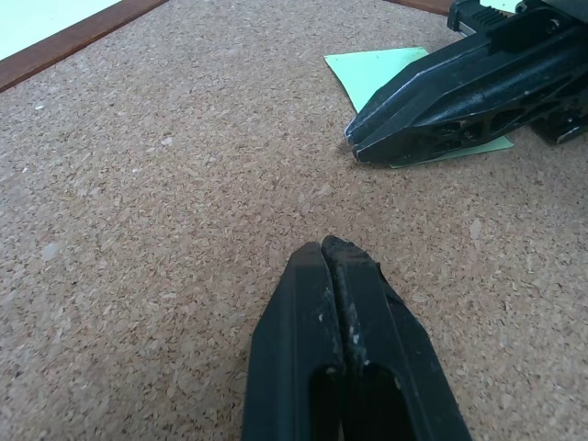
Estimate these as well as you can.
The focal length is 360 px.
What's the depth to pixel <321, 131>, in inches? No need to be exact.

6 inches

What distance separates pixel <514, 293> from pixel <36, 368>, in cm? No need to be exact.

13 centimeters

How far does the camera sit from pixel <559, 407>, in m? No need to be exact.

0.08 meters

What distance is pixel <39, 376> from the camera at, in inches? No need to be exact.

3 inches

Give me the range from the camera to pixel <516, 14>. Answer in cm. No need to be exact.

11 centimeters

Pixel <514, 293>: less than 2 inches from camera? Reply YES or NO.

NO

